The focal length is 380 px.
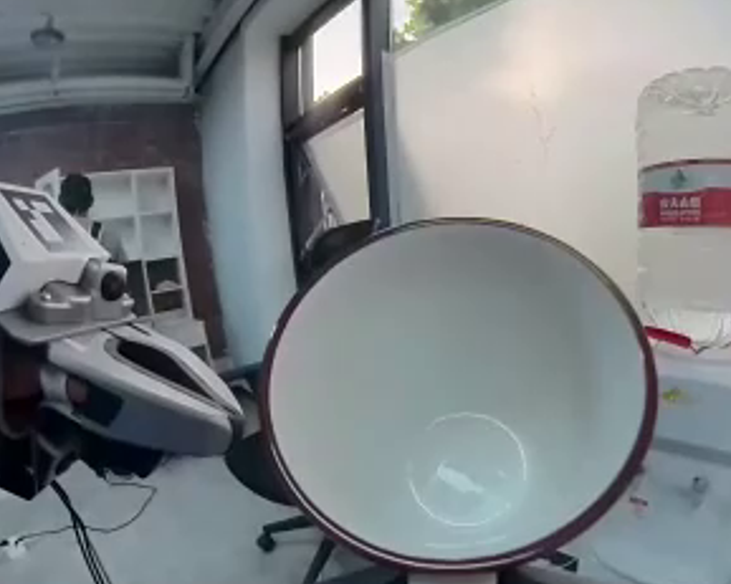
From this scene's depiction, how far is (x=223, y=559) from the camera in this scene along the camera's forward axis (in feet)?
4.295

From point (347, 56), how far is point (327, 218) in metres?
0.969

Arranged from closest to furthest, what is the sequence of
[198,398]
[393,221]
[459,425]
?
[459,425] < [198,398] < [393,221]

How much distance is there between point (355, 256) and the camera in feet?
0.351

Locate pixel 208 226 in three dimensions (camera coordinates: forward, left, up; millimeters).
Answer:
(3357, 1330, 573)

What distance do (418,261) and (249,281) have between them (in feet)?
9.105

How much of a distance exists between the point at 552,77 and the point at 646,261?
3.327 ft

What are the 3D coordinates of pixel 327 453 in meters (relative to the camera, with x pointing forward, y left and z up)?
(0.091, 0.011, -0.039)

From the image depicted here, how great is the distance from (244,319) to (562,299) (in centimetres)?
303.5

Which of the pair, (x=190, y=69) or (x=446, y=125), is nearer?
(x=446, y=125)

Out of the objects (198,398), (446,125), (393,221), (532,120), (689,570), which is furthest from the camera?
(393,221)

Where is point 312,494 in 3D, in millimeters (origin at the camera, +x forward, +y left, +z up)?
(81, 14, -45)

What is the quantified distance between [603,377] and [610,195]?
1.292 m

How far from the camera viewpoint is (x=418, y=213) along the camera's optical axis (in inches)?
72.47

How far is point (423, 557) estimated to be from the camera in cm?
7.0

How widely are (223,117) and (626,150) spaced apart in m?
2.689

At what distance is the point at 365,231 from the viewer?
4.456ft

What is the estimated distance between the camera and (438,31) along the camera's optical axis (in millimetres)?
1628

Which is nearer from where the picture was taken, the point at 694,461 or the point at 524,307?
the point at 524,307

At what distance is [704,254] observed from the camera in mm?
432

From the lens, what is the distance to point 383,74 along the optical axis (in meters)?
1.864

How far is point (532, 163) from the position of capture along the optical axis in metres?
1.326
